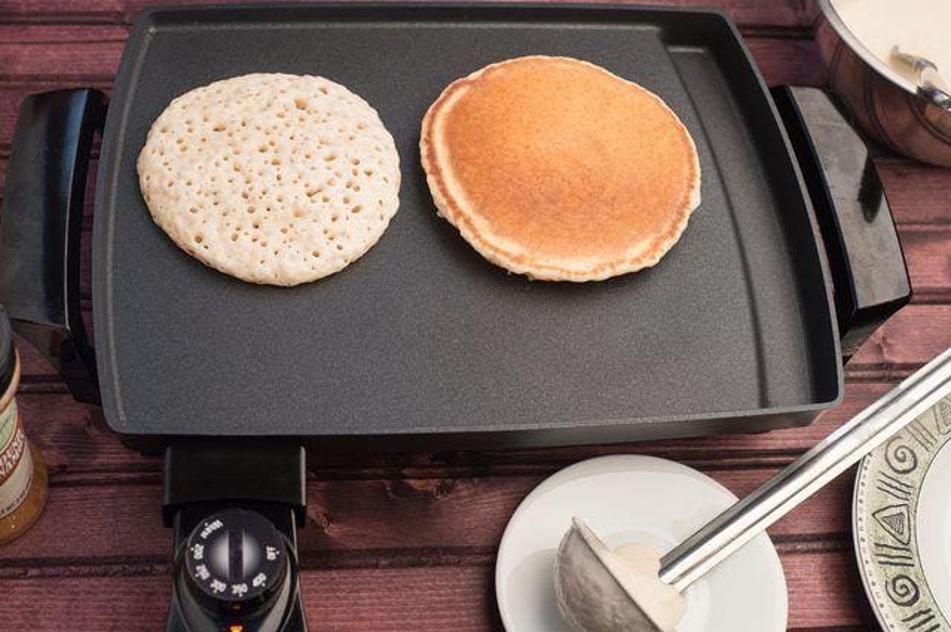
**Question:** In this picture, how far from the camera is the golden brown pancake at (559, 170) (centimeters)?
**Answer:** 80.3 cm

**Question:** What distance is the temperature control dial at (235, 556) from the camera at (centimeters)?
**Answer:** 65.7 cm

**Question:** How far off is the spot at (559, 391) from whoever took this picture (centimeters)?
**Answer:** 75.7 cm

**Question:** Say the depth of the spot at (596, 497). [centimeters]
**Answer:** 76.7 cm

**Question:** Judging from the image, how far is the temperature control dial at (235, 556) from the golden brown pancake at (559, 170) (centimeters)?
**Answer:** 26.3 cm

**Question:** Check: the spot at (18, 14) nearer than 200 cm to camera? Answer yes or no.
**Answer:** yes

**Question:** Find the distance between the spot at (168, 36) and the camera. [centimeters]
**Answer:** 83.5 cm

